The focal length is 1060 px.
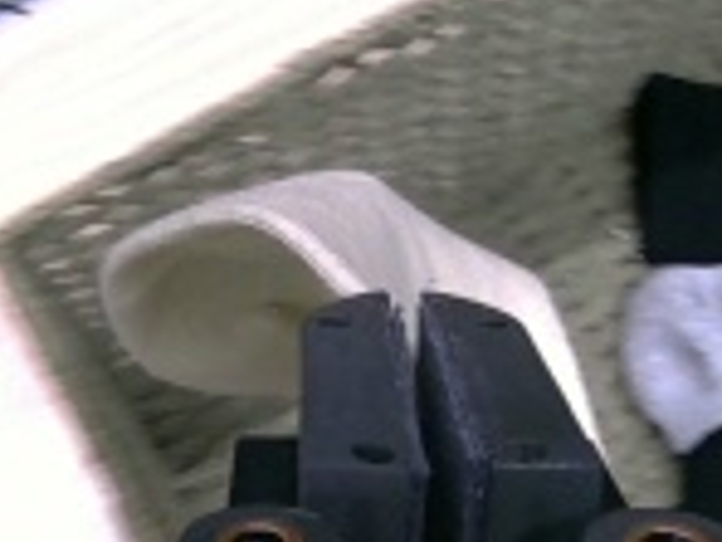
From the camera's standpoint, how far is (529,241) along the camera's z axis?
389mm

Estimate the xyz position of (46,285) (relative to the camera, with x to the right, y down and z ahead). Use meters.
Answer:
(-0.088, 0.005, 0.295)

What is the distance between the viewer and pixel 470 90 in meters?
0.342

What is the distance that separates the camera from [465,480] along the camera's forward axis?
86 millimetres

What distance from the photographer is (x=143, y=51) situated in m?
0.447

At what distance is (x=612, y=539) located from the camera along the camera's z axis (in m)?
0.076

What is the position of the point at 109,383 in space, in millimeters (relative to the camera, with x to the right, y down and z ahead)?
(-79, 35, 327)

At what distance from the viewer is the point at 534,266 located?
0.385m

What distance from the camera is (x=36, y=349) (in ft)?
0.866

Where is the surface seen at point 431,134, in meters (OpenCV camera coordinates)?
(0.022, -0.043, 0.350)

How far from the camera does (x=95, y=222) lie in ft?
0.959

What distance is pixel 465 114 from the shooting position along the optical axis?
351mm
